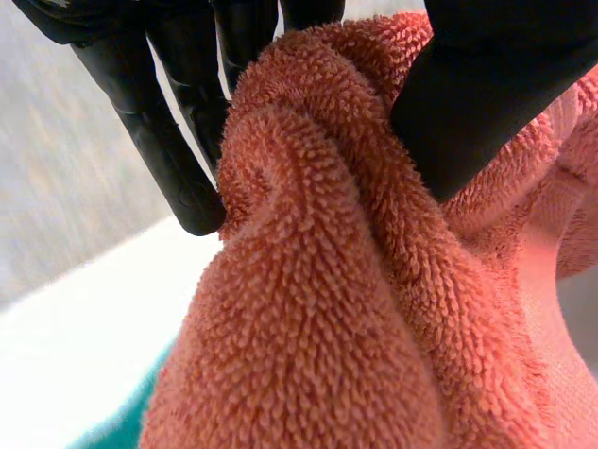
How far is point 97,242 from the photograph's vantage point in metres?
0.603

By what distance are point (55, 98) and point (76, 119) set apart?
0.036m

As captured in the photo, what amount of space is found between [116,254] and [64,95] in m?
0.236

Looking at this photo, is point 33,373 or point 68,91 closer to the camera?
point 33,373

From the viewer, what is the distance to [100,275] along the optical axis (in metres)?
0.496

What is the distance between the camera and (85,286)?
480mm

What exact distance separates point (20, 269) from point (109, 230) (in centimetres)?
13.5

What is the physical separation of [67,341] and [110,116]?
1.113 feet

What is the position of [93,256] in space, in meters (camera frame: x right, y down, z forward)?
(-0.313, 0.049, 0.564)

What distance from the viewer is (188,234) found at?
1.675 feet

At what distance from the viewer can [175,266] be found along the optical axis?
0.445 meters

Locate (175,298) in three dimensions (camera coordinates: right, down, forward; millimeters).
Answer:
(-128, 76, 383)

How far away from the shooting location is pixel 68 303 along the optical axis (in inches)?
17.89

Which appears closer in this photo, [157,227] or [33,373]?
[33,373]

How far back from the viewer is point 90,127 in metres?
0.550

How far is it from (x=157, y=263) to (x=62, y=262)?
0.229 metres

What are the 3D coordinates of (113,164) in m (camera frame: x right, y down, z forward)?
(-0.291, -0.094, 0.583)

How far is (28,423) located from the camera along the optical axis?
0.299 meters

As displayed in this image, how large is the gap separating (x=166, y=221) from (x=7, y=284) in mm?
254

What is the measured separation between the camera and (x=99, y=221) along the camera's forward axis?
597mm
